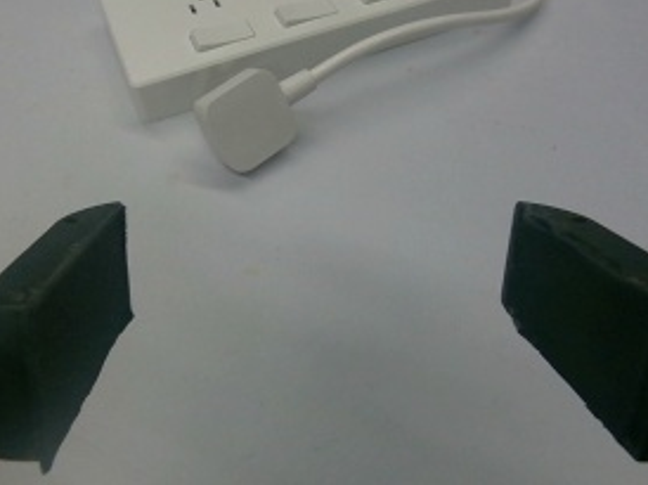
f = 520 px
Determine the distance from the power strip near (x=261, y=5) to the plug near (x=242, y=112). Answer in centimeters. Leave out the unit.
7.8

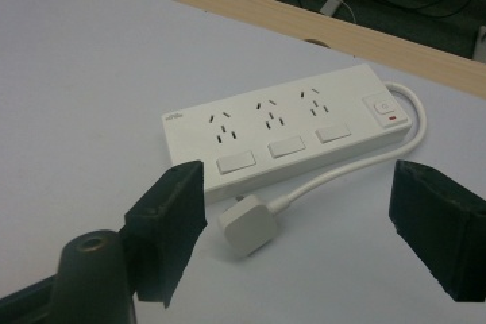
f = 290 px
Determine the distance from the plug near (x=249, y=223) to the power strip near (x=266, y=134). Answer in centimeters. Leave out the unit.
8.2

